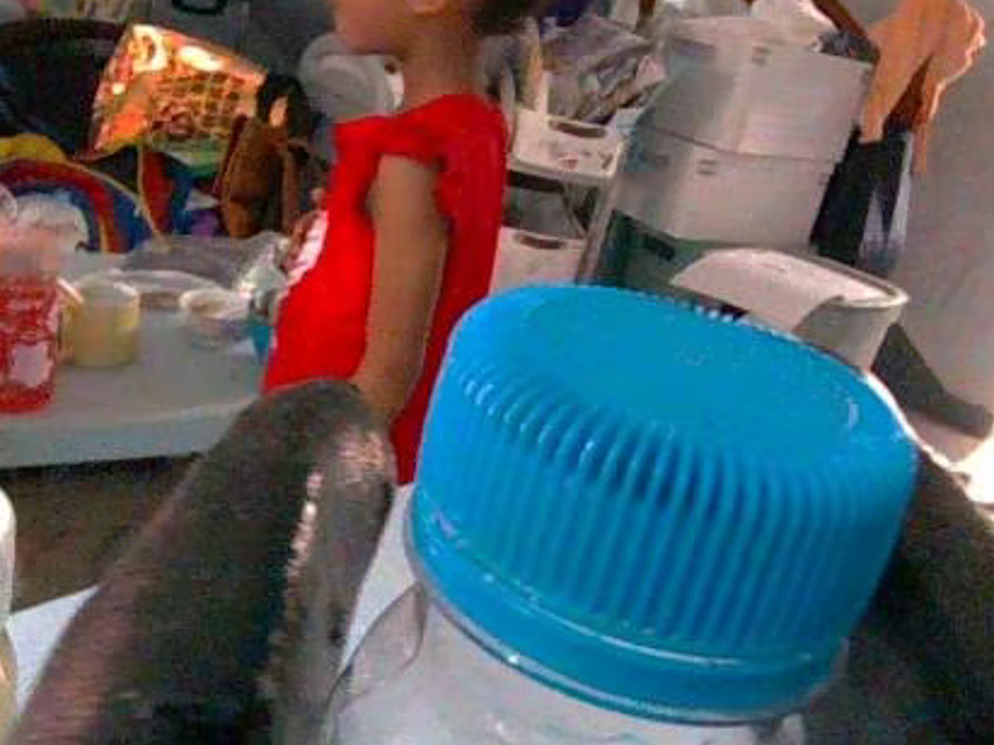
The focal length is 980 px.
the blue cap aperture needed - 32 millimetres
